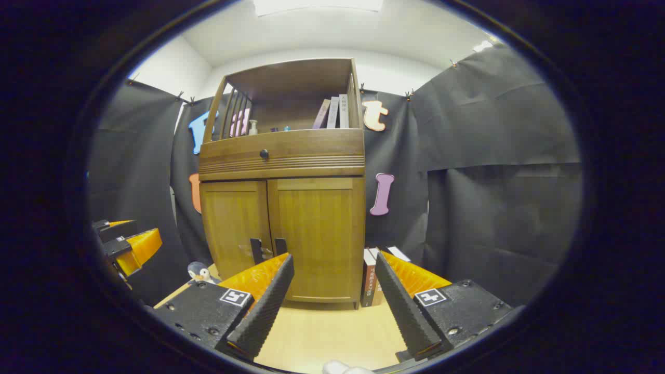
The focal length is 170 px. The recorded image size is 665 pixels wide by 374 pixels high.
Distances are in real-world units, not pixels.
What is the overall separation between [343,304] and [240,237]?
1.705 ft

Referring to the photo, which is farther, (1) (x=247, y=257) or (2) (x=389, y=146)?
(2) (x=389, y=146)

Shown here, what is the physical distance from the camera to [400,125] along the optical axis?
3.415 feet

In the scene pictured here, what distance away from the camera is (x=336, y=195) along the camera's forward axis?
455 mm

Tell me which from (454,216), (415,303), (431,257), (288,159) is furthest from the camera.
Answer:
(431,257)

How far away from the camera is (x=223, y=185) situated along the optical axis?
0.444 meters

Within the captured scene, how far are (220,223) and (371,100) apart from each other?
1.232 m

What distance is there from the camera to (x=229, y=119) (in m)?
0.591

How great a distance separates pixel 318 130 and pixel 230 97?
53.4cm

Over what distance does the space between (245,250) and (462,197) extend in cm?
98.7

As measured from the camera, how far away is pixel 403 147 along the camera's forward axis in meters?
1.050

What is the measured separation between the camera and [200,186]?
434 mm

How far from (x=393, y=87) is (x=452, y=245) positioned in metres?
1.366

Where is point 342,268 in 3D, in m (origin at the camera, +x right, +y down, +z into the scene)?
(0.030, 0.282, 0.475)

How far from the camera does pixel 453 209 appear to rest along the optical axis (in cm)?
72.2

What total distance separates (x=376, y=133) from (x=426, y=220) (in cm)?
78.9

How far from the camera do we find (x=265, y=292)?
0.081m

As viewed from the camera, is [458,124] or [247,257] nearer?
[247,257]

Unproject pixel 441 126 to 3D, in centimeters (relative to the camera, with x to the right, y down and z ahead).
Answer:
(64.2, -43.5, 76.0)

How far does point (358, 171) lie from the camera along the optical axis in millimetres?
450

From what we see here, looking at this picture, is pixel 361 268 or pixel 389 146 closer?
pixel 361 268

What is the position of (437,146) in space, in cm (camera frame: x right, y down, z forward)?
(63.6, -31.1, 83.5)

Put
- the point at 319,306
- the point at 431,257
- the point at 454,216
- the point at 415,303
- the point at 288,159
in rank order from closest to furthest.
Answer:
the point at 415,303, the point at 288,159, the point at 319,306, the point at 454,216, the point at 431,257
